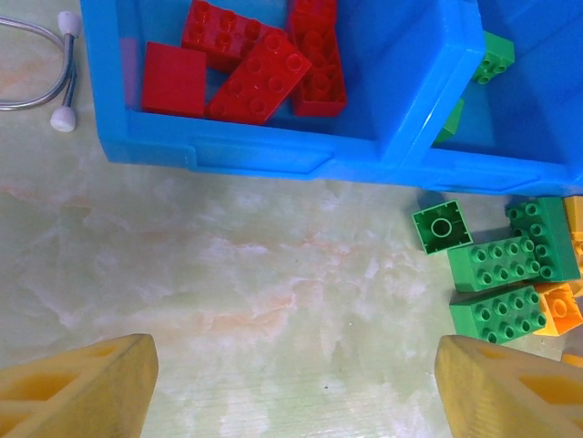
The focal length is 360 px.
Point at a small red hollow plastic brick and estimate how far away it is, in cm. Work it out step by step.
Position in the image: (274, 67)
Opposite edges: (237, 67), (280, 103)
Apparent span = √((280 − 237)² + (103 − 67)²) = 56 px
Physical span ≈ 3.2 cm
Distance = focal length × physical span ÷ apparent span = 360 × 3.2 ÷ 56 = 20.6 cm
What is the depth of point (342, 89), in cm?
24.0
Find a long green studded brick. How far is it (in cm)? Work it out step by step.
Position in the image: (498, 317)
Opposite edges: (456, 330), (538, 303)
Apparent span = √((538 − 456)² + (330 − 303)²) = 86 px
Physical span ≈ 6.4 cm
Distance = focal length × physical span ÷ apparent span = 360 × 6.4 ÷ 86 = 26.8 cm
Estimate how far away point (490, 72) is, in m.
0.299
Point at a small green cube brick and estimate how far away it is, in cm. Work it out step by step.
Position in the image: (440, 224)
Opposite edges: (419, 236), (464, 221)
Apparent span = √((464 − 419)² + (236 − 221)²) = 47 px
Physical span ≈ 3.1 cm
Distance = focal length × physical span ÷ apparent span = 360 × 3.1 ÷ 47 = 23.7 cm
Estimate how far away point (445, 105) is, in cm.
17.5
